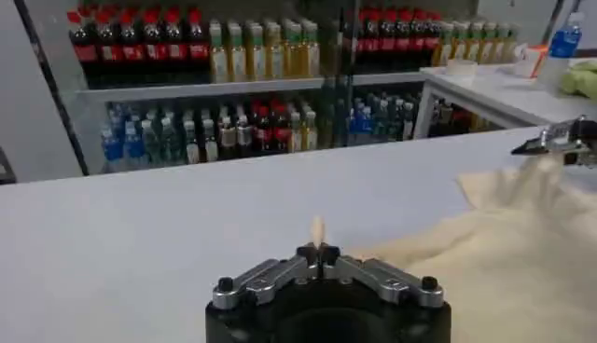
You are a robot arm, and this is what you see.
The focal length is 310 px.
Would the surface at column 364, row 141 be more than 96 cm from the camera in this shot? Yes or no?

Yes.

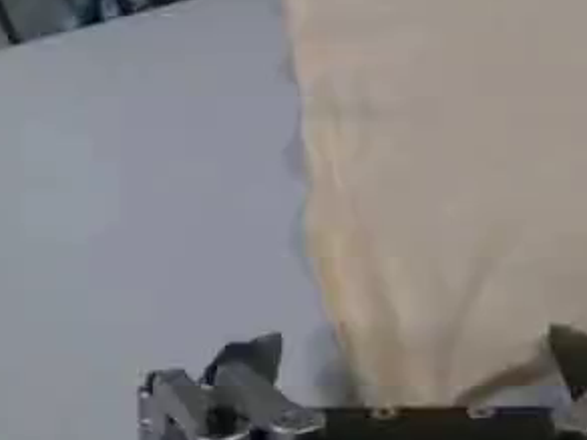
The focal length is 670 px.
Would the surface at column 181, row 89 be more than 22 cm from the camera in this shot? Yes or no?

Yes.

